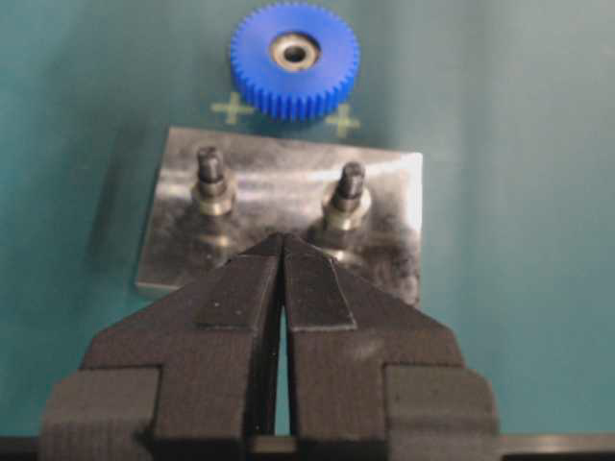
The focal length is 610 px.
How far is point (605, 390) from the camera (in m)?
0.317
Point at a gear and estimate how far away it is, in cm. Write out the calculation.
Location: (293, 50)
Endpoints: (231, 61), (358, 61)
Apparent size = 358 - 231 = 127 px
Physical size ≈ 7.7 cm
Distance from the camera = focal length * physical size / apparent size = 610 * 7.7 / 127 = 37.0 cm
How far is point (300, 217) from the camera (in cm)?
33.0
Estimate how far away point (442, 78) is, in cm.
39.7
